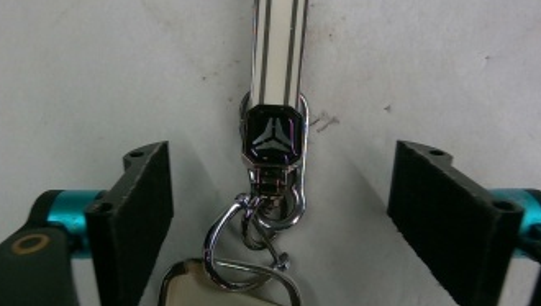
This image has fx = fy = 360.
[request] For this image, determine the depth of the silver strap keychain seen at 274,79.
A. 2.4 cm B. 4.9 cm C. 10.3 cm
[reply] C
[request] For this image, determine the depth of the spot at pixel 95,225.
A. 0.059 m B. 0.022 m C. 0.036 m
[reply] A
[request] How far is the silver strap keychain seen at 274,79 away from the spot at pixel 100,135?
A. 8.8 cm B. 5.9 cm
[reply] B
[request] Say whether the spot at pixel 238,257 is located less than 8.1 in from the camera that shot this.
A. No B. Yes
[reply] B
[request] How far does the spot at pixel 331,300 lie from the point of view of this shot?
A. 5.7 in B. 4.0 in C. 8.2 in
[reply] B
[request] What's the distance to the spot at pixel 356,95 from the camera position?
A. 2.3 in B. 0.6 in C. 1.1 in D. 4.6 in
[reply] D
